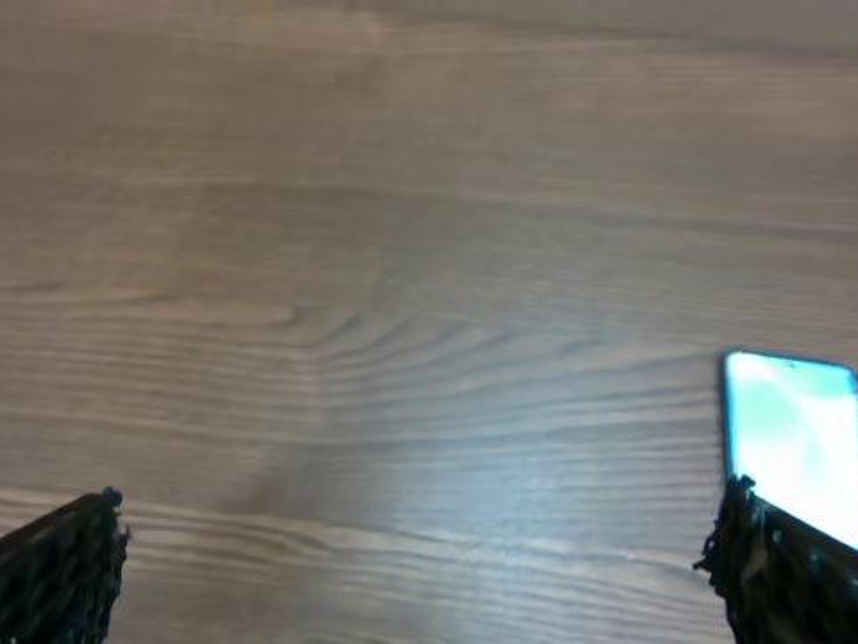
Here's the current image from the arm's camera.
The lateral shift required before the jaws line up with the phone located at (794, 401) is 23 centimeters to the right.
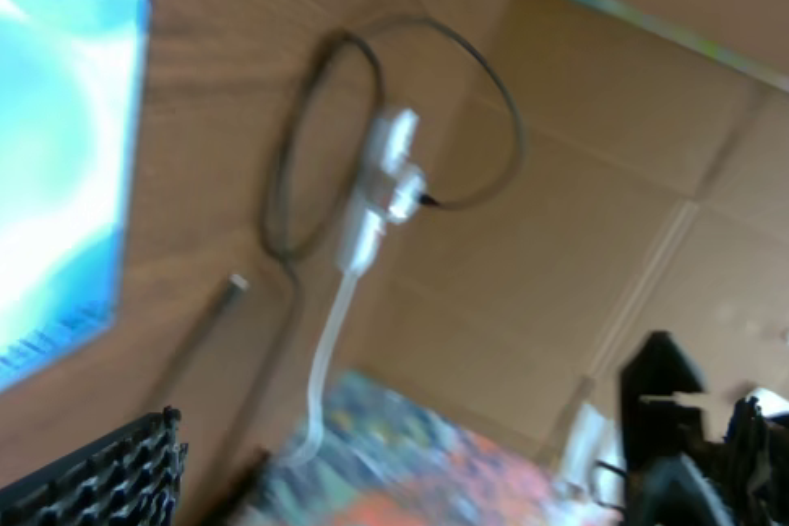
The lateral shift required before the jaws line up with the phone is 12 centimeters to the left.
